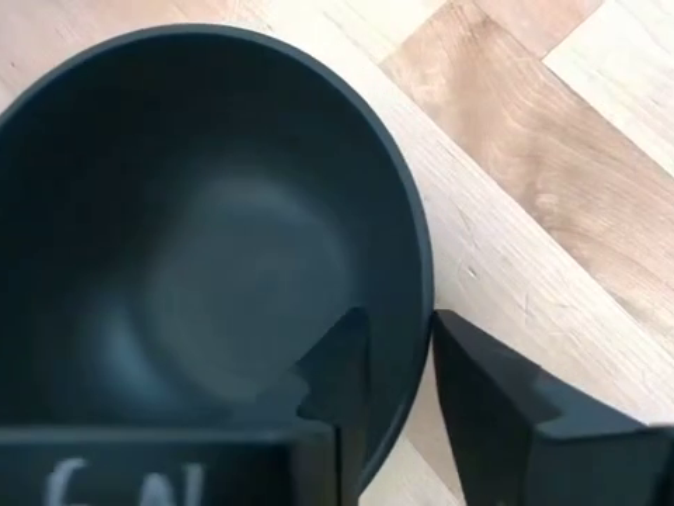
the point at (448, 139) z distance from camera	180 mm.
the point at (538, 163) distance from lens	170 mm.
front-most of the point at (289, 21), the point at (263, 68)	The point at (263, 68).
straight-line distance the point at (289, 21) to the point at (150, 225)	111 mm.
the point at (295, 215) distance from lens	164 mm.
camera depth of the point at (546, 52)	174 mm.
